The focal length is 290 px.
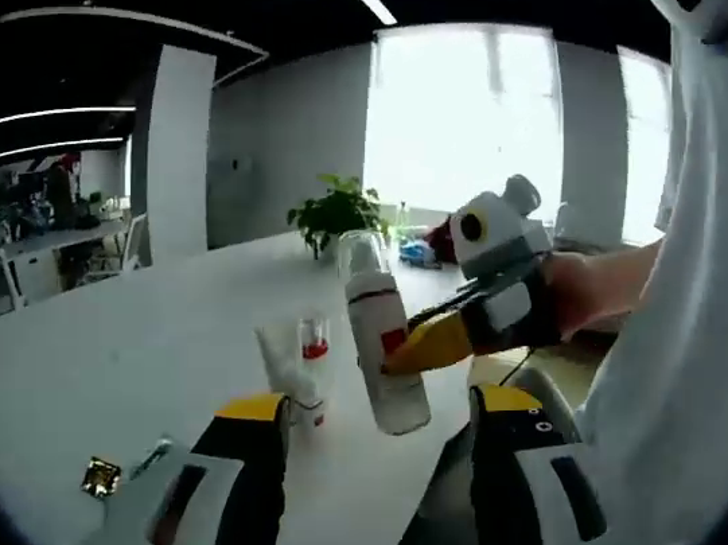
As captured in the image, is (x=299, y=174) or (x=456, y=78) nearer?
(x=456, y=78)

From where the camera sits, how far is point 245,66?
275.2 centimetres

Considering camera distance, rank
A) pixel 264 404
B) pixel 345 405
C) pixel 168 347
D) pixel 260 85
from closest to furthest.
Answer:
1. pixel 264 404
2. pixel 345 405
3. pixel 168 347
4. pixel 260 85

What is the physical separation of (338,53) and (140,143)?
228.9 cm

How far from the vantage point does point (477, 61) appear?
1854 millimetres

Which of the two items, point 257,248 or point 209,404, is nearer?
point 209,404

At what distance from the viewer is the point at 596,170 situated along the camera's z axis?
1.62 meters

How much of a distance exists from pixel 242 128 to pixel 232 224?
1278mm

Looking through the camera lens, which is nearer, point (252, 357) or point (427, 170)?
point (252, 357)

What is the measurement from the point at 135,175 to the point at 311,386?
319.4cm

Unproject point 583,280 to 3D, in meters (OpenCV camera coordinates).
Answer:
(0.182, 0.009, 0.185)

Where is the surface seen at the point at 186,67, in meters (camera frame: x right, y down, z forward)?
(-1.870, -2.100, 1.947)

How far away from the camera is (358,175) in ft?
8.63

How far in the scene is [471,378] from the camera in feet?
1.56

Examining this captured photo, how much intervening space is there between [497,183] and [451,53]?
4.270 feet

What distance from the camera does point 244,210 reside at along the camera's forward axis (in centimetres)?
335.2

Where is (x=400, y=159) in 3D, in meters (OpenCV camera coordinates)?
(0.333, -1.031, 2.447)

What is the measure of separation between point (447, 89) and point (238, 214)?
285.7 centimetres

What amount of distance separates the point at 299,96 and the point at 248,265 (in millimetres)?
2526

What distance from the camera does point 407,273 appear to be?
1.07m

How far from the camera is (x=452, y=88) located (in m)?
2.04

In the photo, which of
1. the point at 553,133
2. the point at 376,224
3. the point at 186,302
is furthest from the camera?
the point at 553,133

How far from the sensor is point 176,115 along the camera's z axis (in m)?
2.10
